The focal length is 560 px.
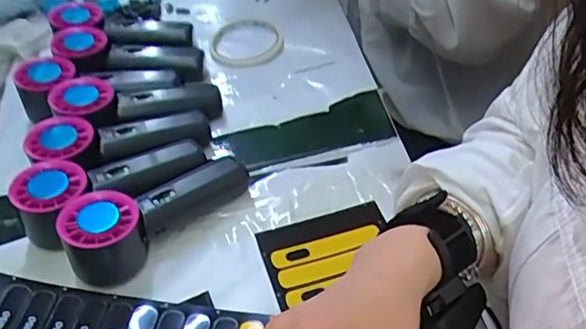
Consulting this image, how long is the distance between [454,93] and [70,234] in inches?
21.04

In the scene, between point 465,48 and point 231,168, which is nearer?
point 231,168

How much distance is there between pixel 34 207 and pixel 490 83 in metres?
0.59

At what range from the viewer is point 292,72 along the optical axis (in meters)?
0.62

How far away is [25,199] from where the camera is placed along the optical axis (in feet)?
1.44

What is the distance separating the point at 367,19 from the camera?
0.72 metres

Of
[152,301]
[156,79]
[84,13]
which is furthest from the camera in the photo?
[84,13]

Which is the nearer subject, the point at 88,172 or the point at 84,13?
the point at 88,172

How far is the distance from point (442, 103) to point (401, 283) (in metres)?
0.51

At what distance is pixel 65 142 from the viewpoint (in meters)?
0.49

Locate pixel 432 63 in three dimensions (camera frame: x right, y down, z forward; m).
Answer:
(0.187, -0.137, 0.753)

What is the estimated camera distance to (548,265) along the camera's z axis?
27.7cm

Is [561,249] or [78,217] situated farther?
[78,217]

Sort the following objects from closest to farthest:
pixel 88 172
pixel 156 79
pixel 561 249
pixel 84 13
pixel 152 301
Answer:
pixel 561 249 → pixel 152 301 → pixel 88 172 → pixel 156 79 → pixel 84 13

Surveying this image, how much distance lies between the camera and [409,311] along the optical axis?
0.28 meters

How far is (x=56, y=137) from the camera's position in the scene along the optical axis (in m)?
0.49

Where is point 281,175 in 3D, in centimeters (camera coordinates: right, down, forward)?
(-1.0, 1.0, 51.4)

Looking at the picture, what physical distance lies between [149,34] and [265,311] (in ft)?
1.35

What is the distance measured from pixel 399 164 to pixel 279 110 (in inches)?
5.65

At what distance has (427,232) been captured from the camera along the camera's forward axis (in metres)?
0.32

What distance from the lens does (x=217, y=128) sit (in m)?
0.56

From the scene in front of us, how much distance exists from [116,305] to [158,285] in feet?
0.12

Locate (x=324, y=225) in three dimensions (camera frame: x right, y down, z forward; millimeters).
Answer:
(27, 51, 466)
